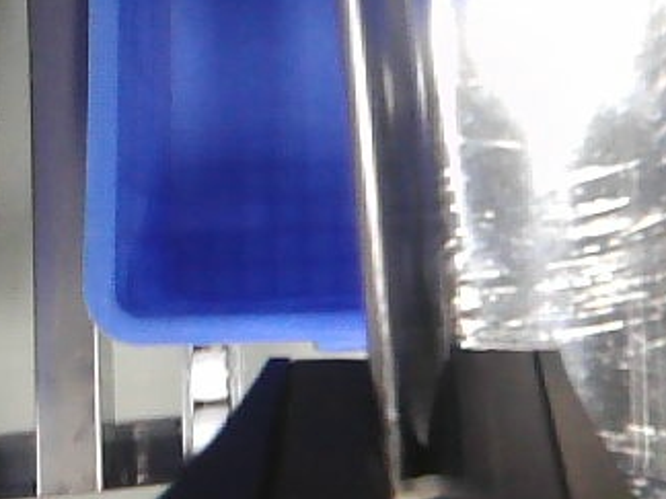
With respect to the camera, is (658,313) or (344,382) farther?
(658,313)

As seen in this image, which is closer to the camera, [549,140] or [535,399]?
[535,399]

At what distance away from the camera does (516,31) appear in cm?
15.9

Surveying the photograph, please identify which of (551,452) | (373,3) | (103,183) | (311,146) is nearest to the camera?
(551,452)

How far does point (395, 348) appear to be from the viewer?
109mm

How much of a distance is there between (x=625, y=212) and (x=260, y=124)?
0.50 meters

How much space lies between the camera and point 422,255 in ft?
0.44

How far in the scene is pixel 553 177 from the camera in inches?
6.23

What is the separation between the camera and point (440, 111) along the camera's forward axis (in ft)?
0.52

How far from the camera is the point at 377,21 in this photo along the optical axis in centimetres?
15.4

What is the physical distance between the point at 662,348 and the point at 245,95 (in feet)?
1.67

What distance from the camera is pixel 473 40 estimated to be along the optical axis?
15.8 cm

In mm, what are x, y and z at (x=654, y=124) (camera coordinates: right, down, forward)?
(52, -20, 160)

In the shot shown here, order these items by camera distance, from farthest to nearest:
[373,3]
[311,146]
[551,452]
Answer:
[311,146] > [373,3] > [551,452]

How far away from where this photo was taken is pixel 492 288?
0.519ft

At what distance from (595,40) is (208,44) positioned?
0.51m

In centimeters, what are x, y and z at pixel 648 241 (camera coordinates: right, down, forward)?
(5.0, -0.1, 16.0)

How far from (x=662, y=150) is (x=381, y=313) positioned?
0.228 feet

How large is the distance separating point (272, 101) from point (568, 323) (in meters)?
0.50

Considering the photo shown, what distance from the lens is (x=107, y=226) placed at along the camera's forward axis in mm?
334

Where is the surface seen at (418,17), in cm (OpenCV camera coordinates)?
(1.3, -3.6, 15.5)

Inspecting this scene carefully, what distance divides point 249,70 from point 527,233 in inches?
19.95

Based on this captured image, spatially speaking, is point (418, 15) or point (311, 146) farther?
point (311, 146)
